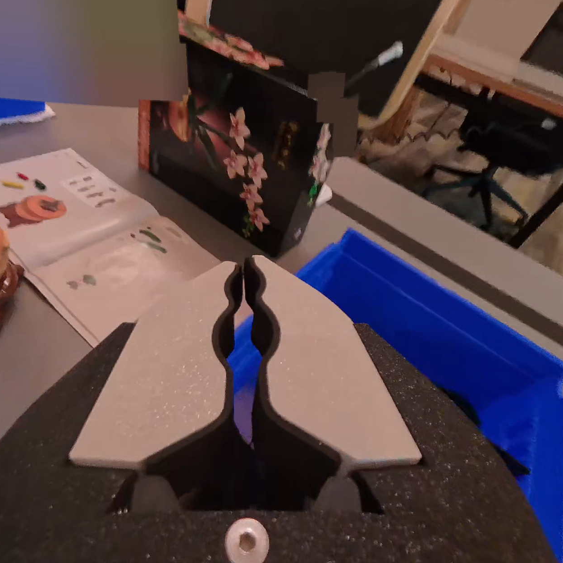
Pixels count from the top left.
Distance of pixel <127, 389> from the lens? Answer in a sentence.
Pixel <127, 389> sits 7.3 centimeters from the camera.
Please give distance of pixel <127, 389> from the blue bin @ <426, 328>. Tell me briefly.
Straight-line distance, pixel <127, 389> to the blue bin @ <426, 328>: 32.3 centimeters.
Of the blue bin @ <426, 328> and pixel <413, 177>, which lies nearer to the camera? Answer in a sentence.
Weighing the blue bin @ <426, 328> against pixel <413, 177> for camera distance, the nearer is the blue bin @ <426, 328>.
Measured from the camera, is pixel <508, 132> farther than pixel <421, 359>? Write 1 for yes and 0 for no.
1
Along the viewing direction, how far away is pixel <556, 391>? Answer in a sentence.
The distance from the camera to pixel <556, 391> is 29.5 centimeters.
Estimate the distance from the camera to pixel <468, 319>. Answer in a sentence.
The distance from the camera to pixel <468, 319> is 32.7 centimeters.
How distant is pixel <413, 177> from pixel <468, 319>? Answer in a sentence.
Between pixel <468, 319> and pixel <413, 177>, the distance is 238.0 centimeters.
